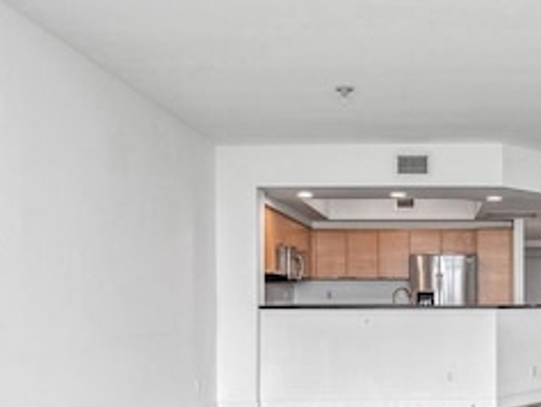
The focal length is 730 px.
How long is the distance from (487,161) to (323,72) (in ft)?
8.23

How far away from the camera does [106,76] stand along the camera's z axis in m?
5.02

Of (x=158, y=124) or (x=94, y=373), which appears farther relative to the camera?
(x=158, y=124)

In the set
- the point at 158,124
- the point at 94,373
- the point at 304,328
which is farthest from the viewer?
the point at 304,328

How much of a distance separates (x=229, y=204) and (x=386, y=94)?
8.17 feet

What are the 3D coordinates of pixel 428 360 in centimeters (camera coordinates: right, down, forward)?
(153, 152, 683)

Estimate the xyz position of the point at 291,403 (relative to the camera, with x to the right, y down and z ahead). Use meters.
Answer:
(0.22, 1.93, 7.01)

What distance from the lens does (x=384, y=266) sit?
387 inches

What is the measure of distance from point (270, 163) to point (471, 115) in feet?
7.23

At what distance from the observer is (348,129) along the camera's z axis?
6305mm

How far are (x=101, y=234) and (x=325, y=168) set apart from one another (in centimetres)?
275

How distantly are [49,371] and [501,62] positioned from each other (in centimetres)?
311

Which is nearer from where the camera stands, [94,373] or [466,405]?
[94,373]

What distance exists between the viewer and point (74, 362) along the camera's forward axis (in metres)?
4.41

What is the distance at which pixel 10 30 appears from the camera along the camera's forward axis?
4.03m

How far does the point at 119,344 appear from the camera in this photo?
16.4ft

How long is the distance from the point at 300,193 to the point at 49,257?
367 cm

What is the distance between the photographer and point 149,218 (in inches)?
219

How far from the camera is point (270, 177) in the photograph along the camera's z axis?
7153 millimetres

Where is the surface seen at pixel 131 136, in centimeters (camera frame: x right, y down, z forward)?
(-90, -45, 534)

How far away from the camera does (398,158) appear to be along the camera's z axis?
6797 mm

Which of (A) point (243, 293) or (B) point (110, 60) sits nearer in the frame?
(B) point (110, 60)

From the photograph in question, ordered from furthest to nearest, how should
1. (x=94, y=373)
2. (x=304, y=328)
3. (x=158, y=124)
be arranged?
(x=304, y=328), (x=158, y=124), (x=94, y=373)
